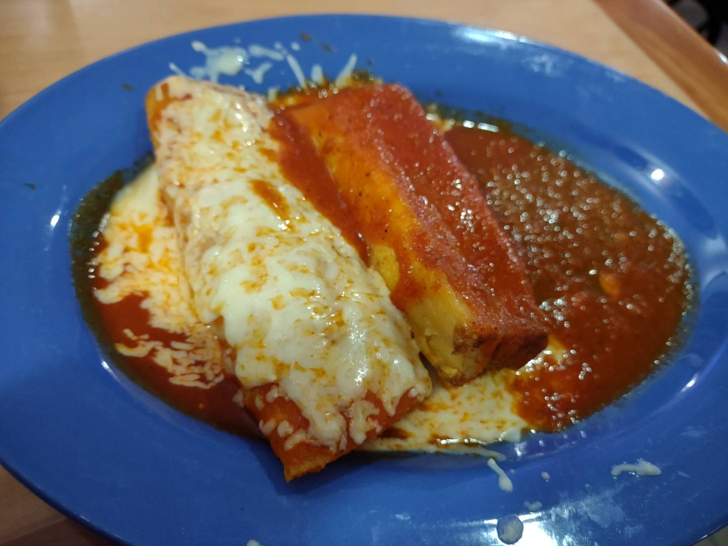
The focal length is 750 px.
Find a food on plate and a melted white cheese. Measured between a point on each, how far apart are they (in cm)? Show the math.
Food on plate: pixel (373, 273), depth ≈ 26.9 cm
Melted white cheese: pixel (279, 269), depth ≈ 24.6 cm
Difference in the image plane ≈ 3.1 cm
Depth difference = 26.9 - 24.6 = 2.3 cm
Straight-line distance = √(difference in the image plane² + depth difference²) = √(3.1² + 2.3²) = 3.9 cm
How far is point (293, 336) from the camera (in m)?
0.234
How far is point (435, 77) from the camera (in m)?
0.345
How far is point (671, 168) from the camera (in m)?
0.323
